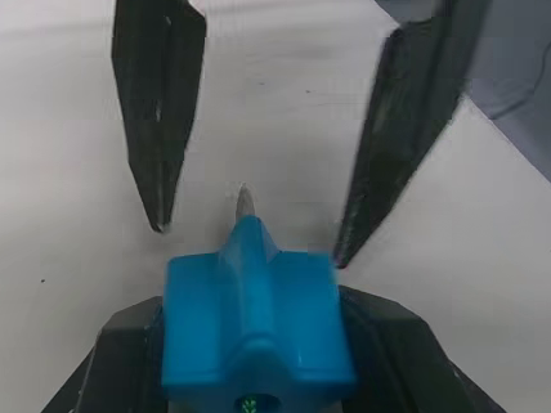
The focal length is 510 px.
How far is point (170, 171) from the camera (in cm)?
11.4
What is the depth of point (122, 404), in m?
0.065
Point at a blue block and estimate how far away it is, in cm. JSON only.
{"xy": [254, 328], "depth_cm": 7.3}
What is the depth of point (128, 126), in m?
0.111
